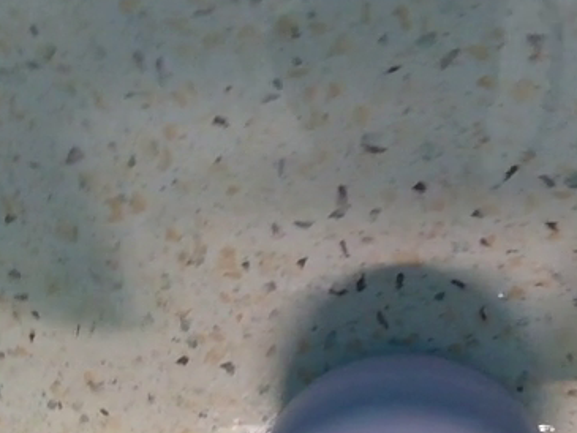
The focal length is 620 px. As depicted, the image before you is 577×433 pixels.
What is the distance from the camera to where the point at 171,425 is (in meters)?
0.118

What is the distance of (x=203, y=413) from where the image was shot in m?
0.116

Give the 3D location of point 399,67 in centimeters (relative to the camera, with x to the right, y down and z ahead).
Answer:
(1.6, -2.2, 9.3)

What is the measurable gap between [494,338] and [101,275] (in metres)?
0.069

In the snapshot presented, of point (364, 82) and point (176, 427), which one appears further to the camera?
point (176, 427)

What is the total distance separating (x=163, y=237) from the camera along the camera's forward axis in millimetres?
107

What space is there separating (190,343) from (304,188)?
36 mm

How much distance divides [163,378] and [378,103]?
0.208 ft

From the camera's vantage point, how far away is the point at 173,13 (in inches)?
3.78

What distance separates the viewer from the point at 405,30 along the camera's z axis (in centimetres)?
9.1

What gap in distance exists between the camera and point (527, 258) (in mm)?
97

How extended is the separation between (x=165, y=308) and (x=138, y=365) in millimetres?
13

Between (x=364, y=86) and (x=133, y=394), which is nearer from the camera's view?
(x=364, y=86)

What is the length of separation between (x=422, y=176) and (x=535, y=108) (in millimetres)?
19

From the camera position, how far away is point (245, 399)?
11.3 cm

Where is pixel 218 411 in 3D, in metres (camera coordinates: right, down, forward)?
(-0.013, 0.037, 0.115)

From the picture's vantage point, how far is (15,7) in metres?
0.100

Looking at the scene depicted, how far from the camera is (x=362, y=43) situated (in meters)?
0.093

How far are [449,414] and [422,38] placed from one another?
0.184 feet

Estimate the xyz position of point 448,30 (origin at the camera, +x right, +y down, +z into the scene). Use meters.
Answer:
(0.023, -0.027, 0.090)
